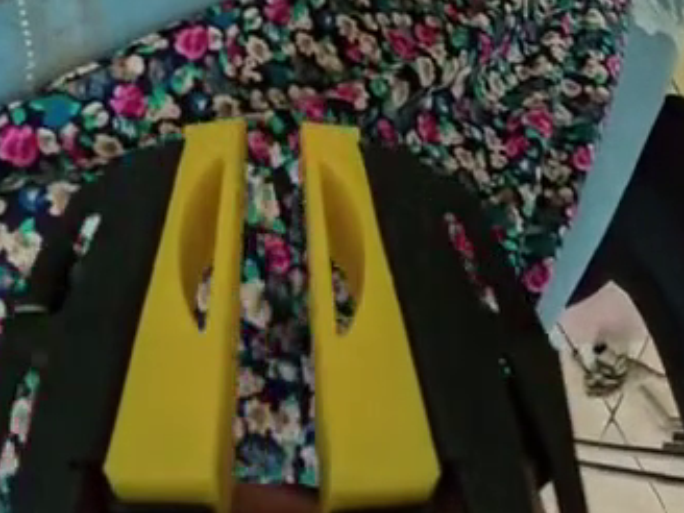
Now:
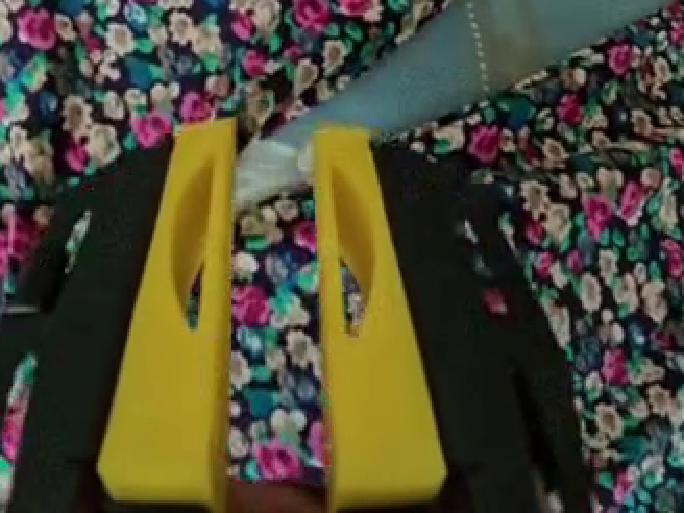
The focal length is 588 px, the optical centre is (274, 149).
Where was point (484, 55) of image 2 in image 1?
[33, 53]
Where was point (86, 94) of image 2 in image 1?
out of view
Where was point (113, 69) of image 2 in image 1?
out of view
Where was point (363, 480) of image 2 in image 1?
on the gripper
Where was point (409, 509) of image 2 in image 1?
on the gripper
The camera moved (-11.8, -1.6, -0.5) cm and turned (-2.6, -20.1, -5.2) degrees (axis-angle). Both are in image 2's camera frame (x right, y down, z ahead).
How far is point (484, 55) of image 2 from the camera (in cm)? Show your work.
Same point in image 1: (33, 53)
Lens distortion: too large to triangulate
Depth ≈ 28.0 cm
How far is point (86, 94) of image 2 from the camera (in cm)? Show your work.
Same point in image 1: out of view, so can't triangulate
Depth ≈ 24.7 cm
